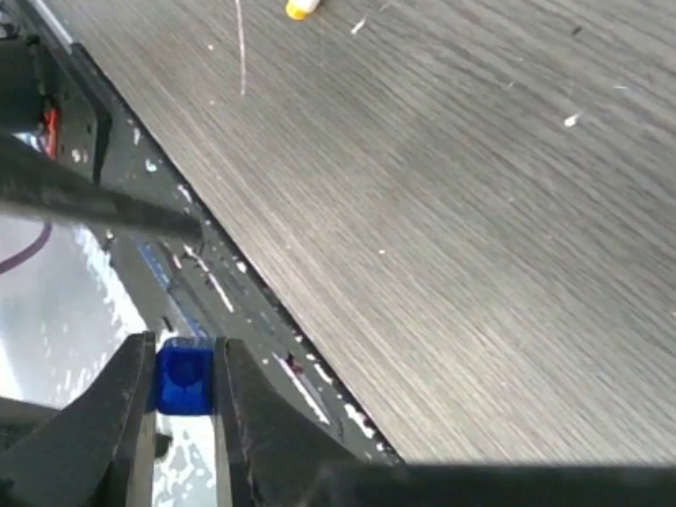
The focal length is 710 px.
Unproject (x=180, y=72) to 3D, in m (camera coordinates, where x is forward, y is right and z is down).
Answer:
(0.322, -0.073, -0.084)

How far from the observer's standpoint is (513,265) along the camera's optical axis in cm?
19.9

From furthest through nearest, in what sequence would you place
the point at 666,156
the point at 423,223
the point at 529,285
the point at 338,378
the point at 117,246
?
the point at 117,246 → the point at 338,378 → the point at 423,223 → the point at 529,285 → the point at 666,156

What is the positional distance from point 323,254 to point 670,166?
0.125 metres

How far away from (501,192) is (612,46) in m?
0.045

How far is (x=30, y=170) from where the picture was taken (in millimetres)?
144

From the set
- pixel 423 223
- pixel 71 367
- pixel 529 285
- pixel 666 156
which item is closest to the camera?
pixel 666 156

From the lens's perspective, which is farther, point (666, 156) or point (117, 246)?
point (117, 246)

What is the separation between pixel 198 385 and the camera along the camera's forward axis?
0.453ft

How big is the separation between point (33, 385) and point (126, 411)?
650mm

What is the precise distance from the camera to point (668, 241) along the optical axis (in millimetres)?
168

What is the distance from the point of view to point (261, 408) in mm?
100

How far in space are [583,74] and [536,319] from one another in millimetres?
62

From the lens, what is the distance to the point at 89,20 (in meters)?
0.395

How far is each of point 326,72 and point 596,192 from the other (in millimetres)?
102

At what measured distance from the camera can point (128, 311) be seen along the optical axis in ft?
1.378

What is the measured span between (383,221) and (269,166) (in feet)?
0.214

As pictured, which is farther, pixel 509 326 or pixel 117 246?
pixel 117 246

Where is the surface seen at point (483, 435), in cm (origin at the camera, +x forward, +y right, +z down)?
(21.9, 4.1, 5.4)

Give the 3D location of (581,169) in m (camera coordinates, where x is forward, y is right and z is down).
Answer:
(0.180, 0.056, -0.020)

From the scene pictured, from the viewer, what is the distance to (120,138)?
15.33 inches

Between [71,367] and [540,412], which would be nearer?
[540,412]

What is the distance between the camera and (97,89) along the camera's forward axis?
40.1 cm
